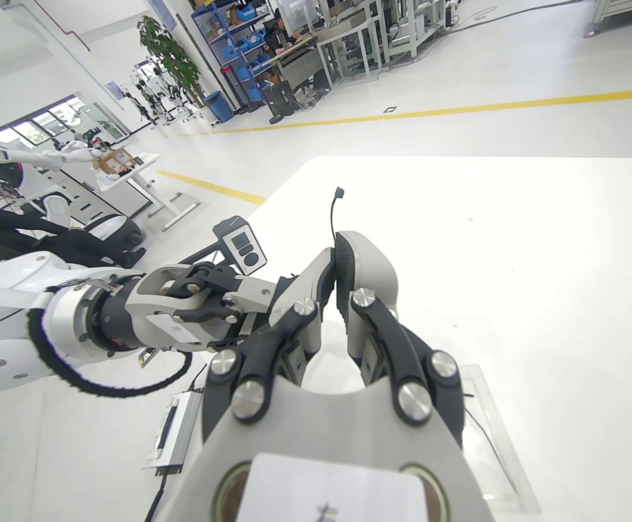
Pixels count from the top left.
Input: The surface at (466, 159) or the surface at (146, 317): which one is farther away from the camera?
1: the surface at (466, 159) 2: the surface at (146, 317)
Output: 1
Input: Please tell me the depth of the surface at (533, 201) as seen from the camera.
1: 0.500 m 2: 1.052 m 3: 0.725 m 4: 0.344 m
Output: 4
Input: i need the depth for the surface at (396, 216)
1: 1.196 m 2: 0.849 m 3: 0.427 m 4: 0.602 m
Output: 3
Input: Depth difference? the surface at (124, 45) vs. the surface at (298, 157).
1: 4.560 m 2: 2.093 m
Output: 2
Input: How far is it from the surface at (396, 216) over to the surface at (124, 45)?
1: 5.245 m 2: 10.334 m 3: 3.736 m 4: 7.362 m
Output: 4
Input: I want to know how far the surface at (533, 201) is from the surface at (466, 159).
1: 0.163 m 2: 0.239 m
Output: 1
